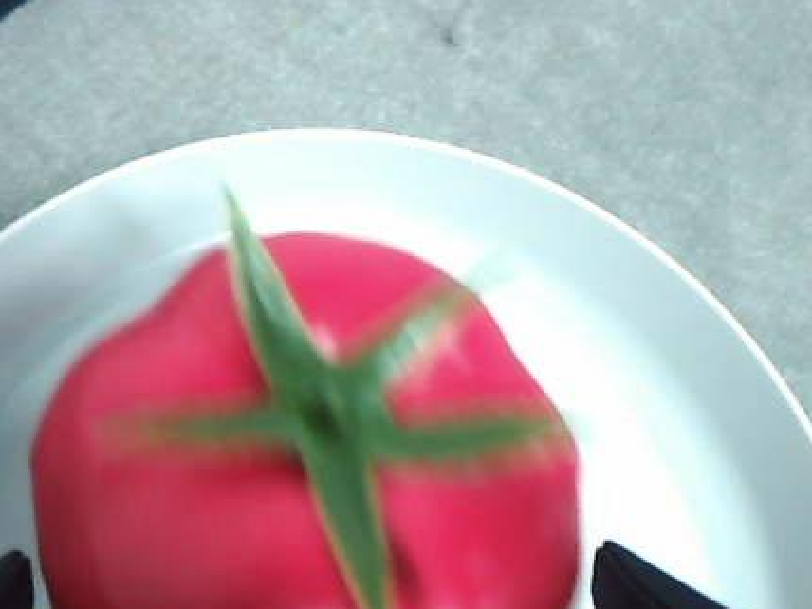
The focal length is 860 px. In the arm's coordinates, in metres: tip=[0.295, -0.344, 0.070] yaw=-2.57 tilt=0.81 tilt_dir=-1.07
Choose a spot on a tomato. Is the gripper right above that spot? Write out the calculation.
Tomato: at (312, 515)
Where the gripper would land: (322, 570)
Gap right in the image ~ -0.003 m
Gap up in the image ~ 0.001 m
Image right, in the arm's axes = (cos(yaw), sin(yaw)) = (cos(-2.57), sin(-2.57)) = (-0.841, -0.541)
Image up, in the arm's axes = (-sin(yaw), cos(yaw)) = (0.541, -0.841)
Move = gap right * image right + gap up * image up = -0.003 * (-0.841, -0.541) + 0.001 * (0.541, -0.841) = (0.003, 0.001) m
Target = tip + move = (0.295, -0.344) + (0.003, 0.001) = (0.298, -0.343) m
Length of the move = sqrt(0.003**2 + 0.001**2) = 0.003 m
Lined up (within 0.02 m)? 0.003 < 0.02, so yes
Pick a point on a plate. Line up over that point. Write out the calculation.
Plate: at (682, 344)
Where the gripper would land: (322, 570)
Gap right in the image ~ 0.077 m
Gap up in the image ~ 0.054 m
Image right, in the arm's axes = (cos(yaw), sin(yaw)) = (cos(-2.57), sin(-2.57)) = (-0.841, -0.541)
Image up, in the arm's axes = (-sin(yaw), cos(yaw)) = (0.541, -0.841)
Move = gap right * image right + gap up * image up = 0.077 * (-0.841, -0.541) + 0.054 * (0.541, -0.841) = (-0.036, -0.087) m
Target = tip + move = (0.295, -0.344) + (-0.036, -0.087) = (0.259, -0.431) m
Length of the move = sqrt((-0.036)**2 + (-0.087)**2) = 0.094 m
Lined up to begin with (within 0.02 m)? 0.094 >= 0.02, so no
